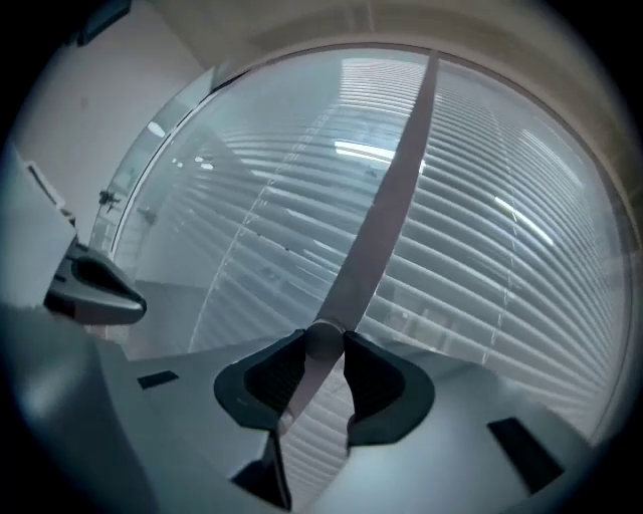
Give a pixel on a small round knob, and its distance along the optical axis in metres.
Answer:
(325, 345), 0.101 metres

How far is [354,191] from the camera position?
6.08 inches

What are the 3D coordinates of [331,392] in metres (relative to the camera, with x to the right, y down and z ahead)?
(0.007, 0.123, 0.108)

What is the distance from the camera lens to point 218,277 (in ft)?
0.58

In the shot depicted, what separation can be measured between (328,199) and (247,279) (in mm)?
128

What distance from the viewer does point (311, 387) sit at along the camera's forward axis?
110 millimetres

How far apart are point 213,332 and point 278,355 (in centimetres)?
15.4

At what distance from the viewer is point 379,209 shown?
0.13m

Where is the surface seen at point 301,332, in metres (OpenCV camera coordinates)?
(-0.015, 0.056, 0.101)

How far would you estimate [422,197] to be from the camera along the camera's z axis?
0.423 feet

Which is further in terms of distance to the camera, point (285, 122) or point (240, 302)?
point (285, 122)

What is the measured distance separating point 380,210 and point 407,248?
1.64 inches

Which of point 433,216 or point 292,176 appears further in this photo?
point 292,176

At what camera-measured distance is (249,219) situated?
183 millimetres

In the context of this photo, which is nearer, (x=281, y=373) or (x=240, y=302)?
(x=281, y=373)

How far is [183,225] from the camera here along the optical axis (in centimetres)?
23.0

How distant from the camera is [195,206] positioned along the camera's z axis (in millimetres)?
233

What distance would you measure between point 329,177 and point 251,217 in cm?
11.0
